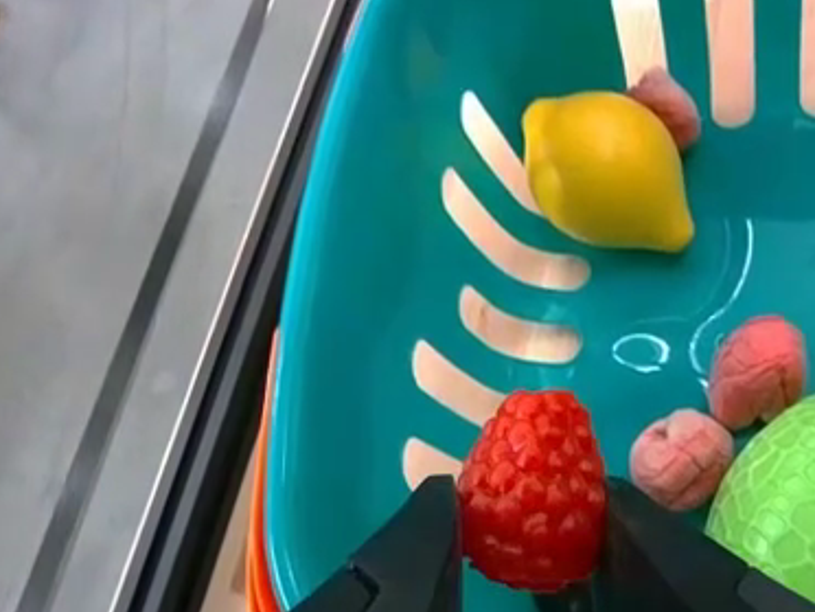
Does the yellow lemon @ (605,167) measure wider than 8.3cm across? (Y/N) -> N.
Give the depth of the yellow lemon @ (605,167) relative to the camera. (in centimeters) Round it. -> Approx. 20cm.
